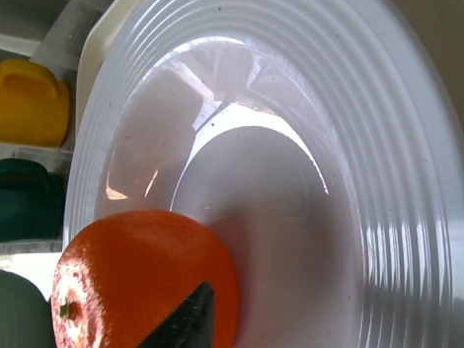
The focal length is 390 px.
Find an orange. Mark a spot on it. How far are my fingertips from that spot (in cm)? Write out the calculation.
Where the fingertips would meet: at (314, 293), depth ≈ 10.0 cm
Orange: at (132, 264), depth ≈ 12.7 cm
Ahead = object depth - fingertip depth = 12.7 - 10.0 = 2.7 cm
Right of the fingertips ≈ -5.7 cm
Down from the fingertips ≈ -0.3 cm
Total distance = sqrt(ahead^2 + right^2 + down^2) = sqrt(2.7^2 + (-5.7)^2 + (-0.3)^2) = 6.3 cm
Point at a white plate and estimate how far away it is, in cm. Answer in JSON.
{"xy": [269, 104], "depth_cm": 14.2}
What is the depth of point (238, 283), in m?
0.155
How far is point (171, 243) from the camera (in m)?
0.136
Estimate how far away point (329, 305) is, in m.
0.128
